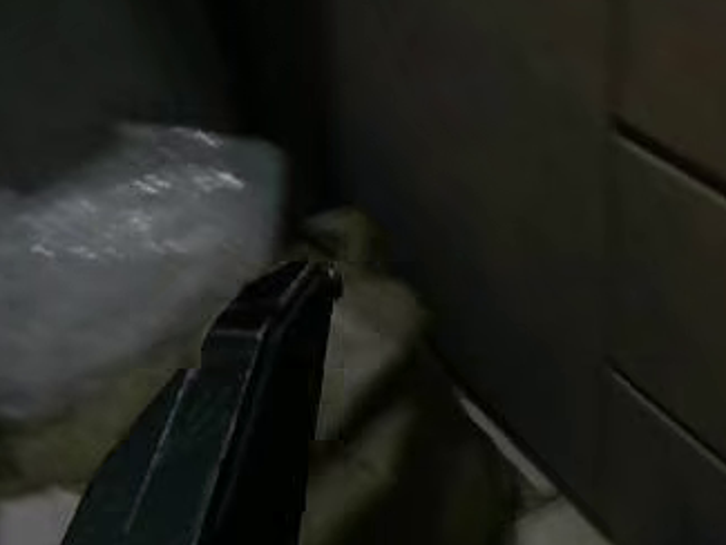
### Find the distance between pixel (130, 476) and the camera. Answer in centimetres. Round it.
Approx. 8 cm

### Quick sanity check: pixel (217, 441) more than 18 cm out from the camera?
No

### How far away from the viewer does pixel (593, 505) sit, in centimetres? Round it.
Approx. 90 cm

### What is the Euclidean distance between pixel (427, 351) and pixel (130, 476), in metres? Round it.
Approx. 0.76 m

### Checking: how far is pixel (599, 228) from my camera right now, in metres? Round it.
Approx. 0.65 m

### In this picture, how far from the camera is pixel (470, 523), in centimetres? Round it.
Approx. 88 cm

